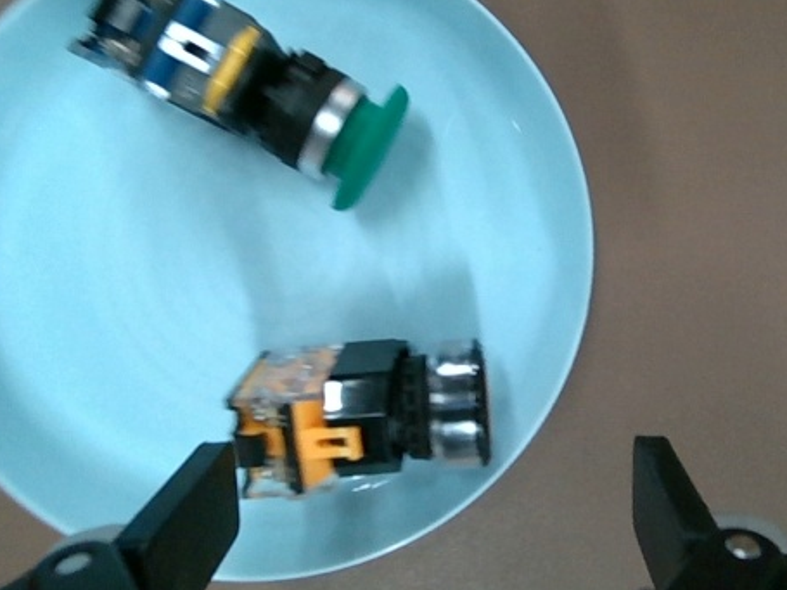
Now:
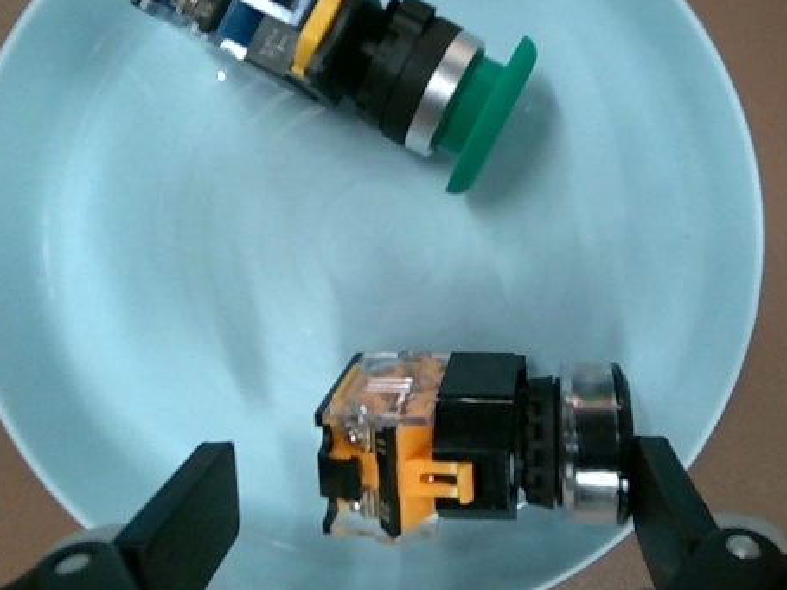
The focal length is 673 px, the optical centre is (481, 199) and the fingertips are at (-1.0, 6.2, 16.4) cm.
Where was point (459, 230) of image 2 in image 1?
[349, 240]
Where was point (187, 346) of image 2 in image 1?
[113, 345]
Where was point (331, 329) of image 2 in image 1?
[238, 325]
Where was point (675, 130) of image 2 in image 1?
[528, 161]
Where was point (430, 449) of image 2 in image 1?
[323, 418]
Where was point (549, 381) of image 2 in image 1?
[421, 357]
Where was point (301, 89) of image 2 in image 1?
[213, 122]
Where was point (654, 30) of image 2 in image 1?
[511, 80]
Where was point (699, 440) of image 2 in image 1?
[550, 398]
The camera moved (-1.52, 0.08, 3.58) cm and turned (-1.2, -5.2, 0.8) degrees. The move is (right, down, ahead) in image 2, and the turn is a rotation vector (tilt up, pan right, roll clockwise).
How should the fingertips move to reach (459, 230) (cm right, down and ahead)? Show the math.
Same point in image 1: (349, 240)
Lens distortion: small
Corrected for the turn = (349, 240) rotated by (1.2, 5.2, -0.8) degrees = (412, 227)
Shift in x = 412 - 459 = -47 px
Pixels from centre = 412 - 481 = -69 px
Depth = (focal length * move right - pixels from centre * move ahead) / shift = (673 * (-1.52) - (-69) * 3.58) / (-47) = (-1022.96 - (-247.02)) / (-47) = -775.94 / (-47) = 16.5 cm
Right of the camera = (x - centre x) * depth / focal length = (459 - 481) * 16.5 / 673 = -0.5 cm
Down from the camera = (y - centre y) * depth / focal length = (230 - 199) * 16.5 / 673 = 0.8 cm
Offset = (right, down, depth) - fingertips = (-0.5, 0.8, 16.5) - (-1.0, 6.2, 16.4) = (0.5, -5.4, 0.1) cm
Is that point where the fingertips would close? no
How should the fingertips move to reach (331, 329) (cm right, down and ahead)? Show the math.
Same point in image 1: (238, 325)
Lens distortion: small
Corrected for the turn = (238, 325) rotated by (1.2, 5.2, -0.8) degrees = (307, 310)
Shift in x = 307 - 331 = -24 px
Pixels from centre = 307 - 481 = -174 px
Depth = (focal length * move right - pixels from centre * move ahead) / shift = (673 * (-1.52) - (-174) * 3.58) / (-24) = (-1022.96 - (-622.92)) / (-24) = -400.04 / (-24) = 16.7 cm
Right of the camera = (x - centre x) * depth / focal length = (331 - 481) * 16.7 / 673 = -3.7 cm
Down from the camera = (y - centre y) * depth / focal length = (329 - 199) * 16.7 / 673 = 3.2 cm
Offset = (right, down, depth) - fingertips = (-3.7, 3.2, 16.7) - (-1.0, 6.2, 16.4) = (-2.7, -3.0, 0.3) cm
Is that point where the fingertips would close? no
